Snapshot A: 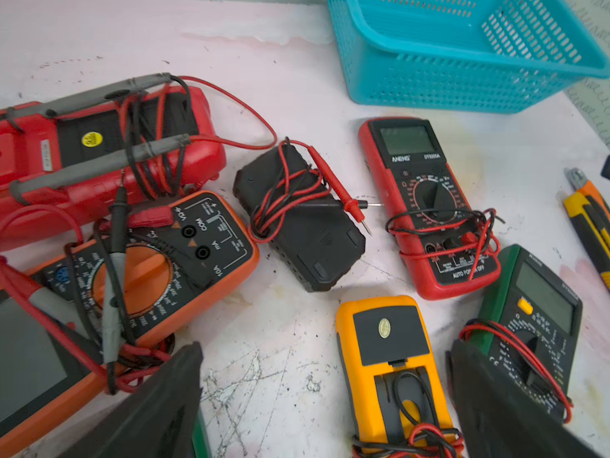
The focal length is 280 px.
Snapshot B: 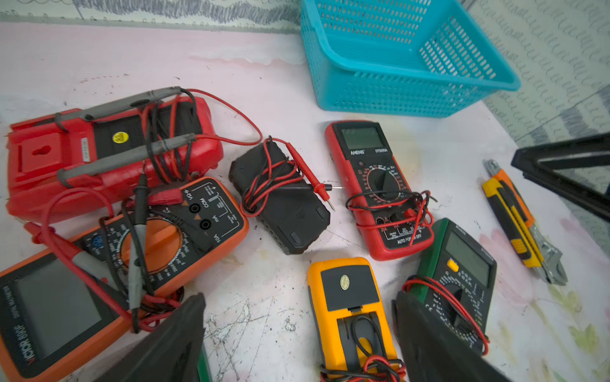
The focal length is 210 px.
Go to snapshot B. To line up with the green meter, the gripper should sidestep right.
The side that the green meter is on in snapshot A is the right.
